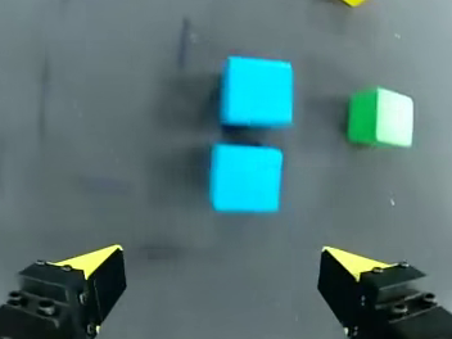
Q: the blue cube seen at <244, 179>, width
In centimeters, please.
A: 3.3
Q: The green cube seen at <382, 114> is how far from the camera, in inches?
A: 5.1
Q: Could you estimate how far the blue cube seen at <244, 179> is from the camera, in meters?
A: 0.124
